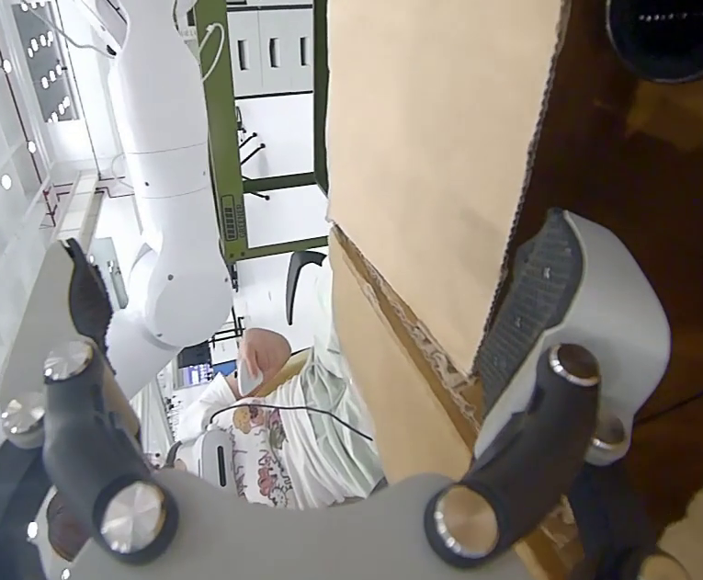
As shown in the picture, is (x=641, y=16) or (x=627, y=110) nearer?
(x=641, y=16)

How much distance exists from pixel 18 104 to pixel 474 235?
7959 millimetres

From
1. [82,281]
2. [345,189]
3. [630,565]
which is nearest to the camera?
[630,565]

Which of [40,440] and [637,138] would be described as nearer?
[40,440]

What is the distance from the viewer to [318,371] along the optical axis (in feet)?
2.961

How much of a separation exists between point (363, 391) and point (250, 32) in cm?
175.1

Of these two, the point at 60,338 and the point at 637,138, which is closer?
the point at 60,338

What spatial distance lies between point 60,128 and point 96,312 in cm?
770.6

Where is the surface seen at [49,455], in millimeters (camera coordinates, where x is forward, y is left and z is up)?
(67, 47, -26)

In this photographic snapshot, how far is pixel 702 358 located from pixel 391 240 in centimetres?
12.0

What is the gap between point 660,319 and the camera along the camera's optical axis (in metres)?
0.081

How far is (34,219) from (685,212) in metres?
7.908

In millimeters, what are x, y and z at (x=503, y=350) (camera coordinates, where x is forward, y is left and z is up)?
(97, -31, -13)

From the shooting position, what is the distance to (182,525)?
2.36 inches

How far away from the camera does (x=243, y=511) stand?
2.48 inches

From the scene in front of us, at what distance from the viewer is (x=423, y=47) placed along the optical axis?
0.392ft

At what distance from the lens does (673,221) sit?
0.216 meters

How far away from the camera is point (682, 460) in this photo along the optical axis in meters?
0.134

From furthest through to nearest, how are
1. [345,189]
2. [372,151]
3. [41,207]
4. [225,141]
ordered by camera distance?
1. [41,207]
2. [225,141]
3. [345,189]
4. [372,151]

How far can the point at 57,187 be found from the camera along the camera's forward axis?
626.9 centimetres

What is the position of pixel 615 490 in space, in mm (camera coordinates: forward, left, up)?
(86, -48, -37)

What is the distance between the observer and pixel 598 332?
0.082 metres

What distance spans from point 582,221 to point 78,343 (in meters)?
0.106
